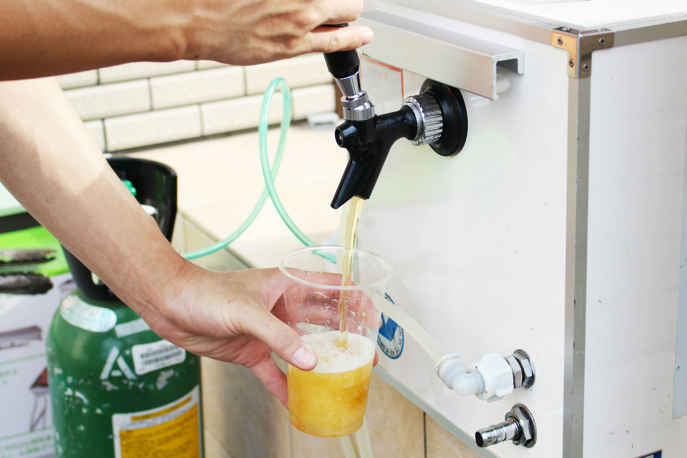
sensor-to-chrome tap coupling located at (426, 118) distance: 68.2 cm
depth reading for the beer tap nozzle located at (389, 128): 67.3 cm
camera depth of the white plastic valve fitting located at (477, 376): 66.6 cm
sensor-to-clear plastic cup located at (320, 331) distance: 74.3 cm
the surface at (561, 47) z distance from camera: 58.8 cm
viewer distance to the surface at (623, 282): 62.7 cm
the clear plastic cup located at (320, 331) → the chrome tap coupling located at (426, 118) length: 18.0 cm
